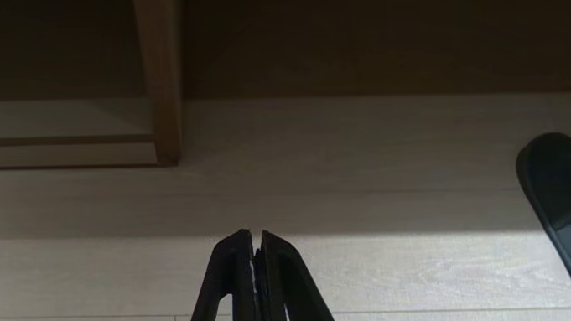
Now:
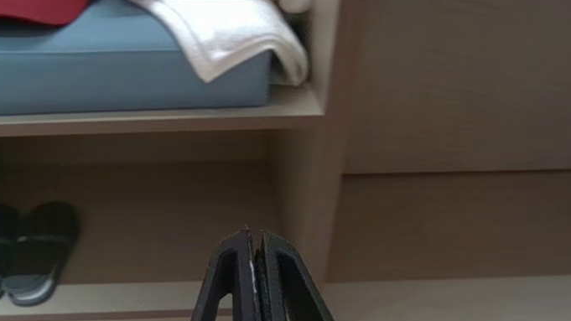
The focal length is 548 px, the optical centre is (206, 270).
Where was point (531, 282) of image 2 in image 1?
[458, 103]
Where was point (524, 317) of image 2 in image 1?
[435, 148]
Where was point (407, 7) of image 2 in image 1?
out of view
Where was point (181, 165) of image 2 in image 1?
out of view
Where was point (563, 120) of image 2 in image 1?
out of view
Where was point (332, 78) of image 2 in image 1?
out of view
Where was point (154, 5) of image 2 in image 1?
out of view
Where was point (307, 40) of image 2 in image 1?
out of view
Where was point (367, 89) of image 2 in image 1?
out of view
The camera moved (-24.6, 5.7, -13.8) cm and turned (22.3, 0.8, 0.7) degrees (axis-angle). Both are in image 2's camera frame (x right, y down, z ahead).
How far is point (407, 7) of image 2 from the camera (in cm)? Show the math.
In image 1: out of view, so can't triangulate
Estimated depth ≈ 113.0 cm
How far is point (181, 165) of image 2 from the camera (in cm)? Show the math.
In image 1: out of view, so can't triangulate
Estimated depth ≈ 129.8 cm
